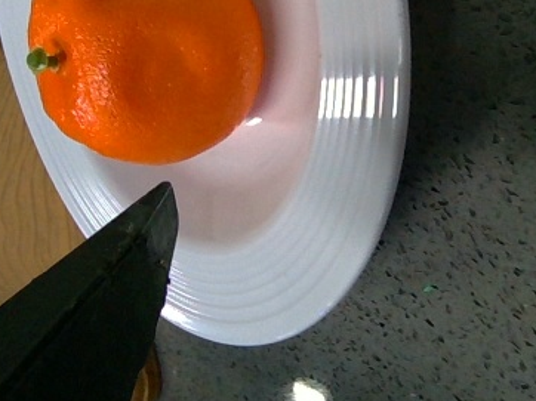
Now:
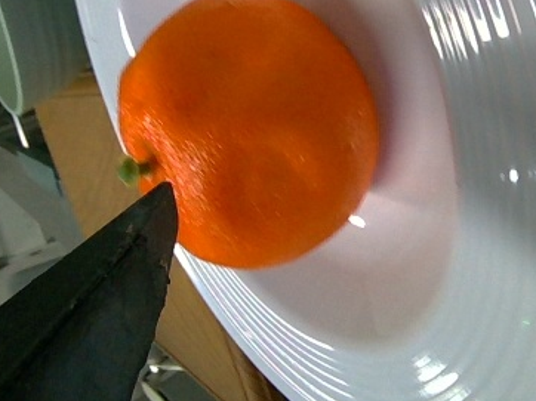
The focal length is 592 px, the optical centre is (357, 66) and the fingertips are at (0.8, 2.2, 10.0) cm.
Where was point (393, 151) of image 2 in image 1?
[273, 78]
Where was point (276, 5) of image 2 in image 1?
out of view
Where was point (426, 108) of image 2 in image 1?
[304, 41]
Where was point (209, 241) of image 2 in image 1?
[108, 120]
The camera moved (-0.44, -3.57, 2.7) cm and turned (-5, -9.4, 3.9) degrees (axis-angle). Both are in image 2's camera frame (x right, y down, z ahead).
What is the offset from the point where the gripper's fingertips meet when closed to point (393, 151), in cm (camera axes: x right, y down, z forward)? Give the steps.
Same point in image 1: (273, 78)
Lens distortion: small
Corrected for the turn = (273, 78) rotated by (5, 9.4, -3.9) degrees = (370, 29)
Shift in y = 29 - 151 = -122 px
Pixels from centre = 29 - 66 = -37 px
Depth = (focal length * move down - pixels from centre * move ahead) / shift = (592 * (-3.57) - (-37) * 2.7) / (-122) = (-2113.44 - (-99.9)) / (-122) = -2013.54 / (-122) = 16.5 cm
Right of the camera = (x - centre x) * depth / focal length = (393 - 357) * 16.5 / 592 = 1.0 cm
Down from the camera = (y - centre y) * depth / focal length = (151 - 66) * 16.5 / 592 = 2.4 cm
From the fingertips = (right, down, depth) - fingertips = (1.0, 2.4, 16.5) - (0.8, 2.2, 10.0) = (0.2, 0.2, 6.5) cm
Is that point where the fingertips would close? no
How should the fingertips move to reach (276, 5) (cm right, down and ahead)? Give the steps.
Same point in image 1: out of view, so can't triangulate
Estimated depth ~ 15.0 cm
Right of the camera = (x - centre x) * depth / focal length = (276 - 357) * 15.0 / 592 = -2.1 cm
Down from the camera = (y - centre y) * depth / focal length = (5 - 66) * 15.0 / 592 = -1.5 cm
From the fingertips = (right, down, depth) - fingertips = (-2.1, -1.5, 15.0) - (0.8, 2.2, 10.0) = (-2.9, -3.7, 5.0) cm
Is that point where the fingertips would close? no
